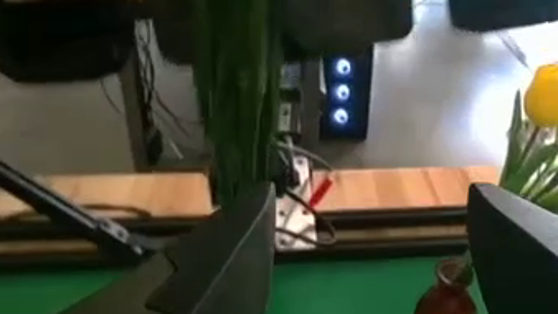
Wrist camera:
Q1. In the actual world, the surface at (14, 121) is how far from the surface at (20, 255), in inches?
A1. roughly 85.3 in

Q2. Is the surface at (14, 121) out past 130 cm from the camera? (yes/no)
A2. yes

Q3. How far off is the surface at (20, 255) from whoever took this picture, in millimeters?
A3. roughly 666 mm

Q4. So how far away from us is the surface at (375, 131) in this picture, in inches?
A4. roughly 98.1 in

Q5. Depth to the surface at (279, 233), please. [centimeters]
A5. roughly 67.2 cm

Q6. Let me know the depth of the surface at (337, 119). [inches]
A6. roughly 91.4 in

